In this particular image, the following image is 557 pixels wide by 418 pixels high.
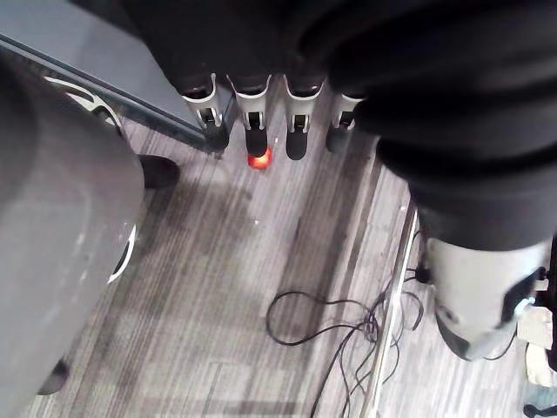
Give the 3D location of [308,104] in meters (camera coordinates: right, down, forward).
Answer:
(0.010, -0.054, 0.130)

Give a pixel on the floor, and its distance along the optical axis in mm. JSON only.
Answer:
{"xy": [260, 261], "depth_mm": 682}

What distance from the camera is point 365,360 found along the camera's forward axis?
2.769ft

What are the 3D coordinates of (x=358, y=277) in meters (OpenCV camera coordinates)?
(0.215, 0.182, 0.816)

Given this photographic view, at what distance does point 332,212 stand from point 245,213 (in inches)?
9.97

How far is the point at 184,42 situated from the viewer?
7.4cm

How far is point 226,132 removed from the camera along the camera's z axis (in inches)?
5.86

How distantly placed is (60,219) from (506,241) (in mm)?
200

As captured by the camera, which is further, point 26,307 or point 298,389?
point 298,389

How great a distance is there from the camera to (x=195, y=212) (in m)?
0.61

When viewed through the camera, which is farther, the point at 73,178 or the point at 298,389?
the point at 298,389

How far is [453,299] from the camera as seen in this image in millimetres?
117

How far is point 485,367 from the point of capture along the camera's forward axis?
1119 millimetres

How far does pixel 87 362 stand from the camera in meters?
0.53

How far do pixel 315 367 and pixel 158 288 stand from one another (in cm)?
48.7

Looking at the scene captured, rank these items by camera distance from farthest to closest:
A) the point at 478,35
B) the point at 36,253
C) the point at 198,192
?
1. the point at 198,192
2. the point at 36,253
3. the point at 478,35

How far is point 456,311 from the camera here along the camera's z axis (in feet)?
0.40

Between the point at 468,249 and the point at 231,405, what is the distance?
757 mm
